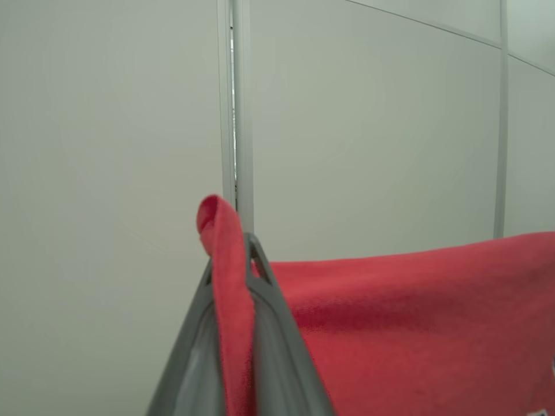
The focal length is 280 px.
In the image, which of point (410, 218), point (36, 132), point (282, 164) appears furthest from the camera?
point (410, 218)

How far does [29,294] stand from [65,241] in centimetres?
11.2

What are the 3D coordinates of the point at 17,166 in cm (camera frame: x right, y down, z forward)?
(-44.8, -7.4, 43.1)

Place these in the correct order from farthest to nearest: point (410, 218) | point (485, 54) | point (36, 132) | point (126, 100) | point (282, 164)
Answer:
point (485, 54)
point (410, 218)
point (282, 164)
point (126, 100)
point (36, 132)

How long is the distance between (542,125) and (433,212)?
2.228 feet

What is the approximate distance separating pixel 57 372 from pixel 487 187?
4.666 feet

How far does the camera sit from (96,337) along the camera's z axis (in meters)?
0.500

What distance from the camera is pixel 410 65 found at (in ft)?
2.948

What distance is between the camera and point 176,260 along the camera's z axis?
579mm

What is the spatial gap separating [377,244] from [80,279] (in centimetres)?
77.0

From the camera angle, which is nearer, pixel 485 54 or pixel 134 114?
pixel 134 114

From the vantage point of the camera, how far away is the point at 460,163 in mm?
1045

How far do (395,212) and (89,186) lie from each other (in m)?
0.816

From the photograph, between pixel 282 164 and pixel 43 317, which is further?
pixel 282 164

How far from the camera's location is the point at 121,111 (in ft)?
1.697

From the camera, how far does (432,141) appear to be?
964 mm

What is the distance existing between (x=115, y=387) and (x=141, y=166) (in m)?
0.458

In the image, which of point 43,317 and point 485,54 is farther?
point 485,54

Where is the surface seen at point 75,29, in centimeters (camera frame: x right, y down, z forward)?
(-36.6, -32.8, 47.4)

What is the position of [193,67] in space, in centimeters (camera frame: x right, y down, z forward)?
(-17.6, -29.7, 58.7)

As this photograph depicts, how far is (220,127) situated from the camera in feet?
2.038

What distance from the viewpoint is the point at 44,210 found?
45.3 cm

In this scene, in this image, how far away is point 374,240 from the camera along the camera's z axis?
2.835 ft
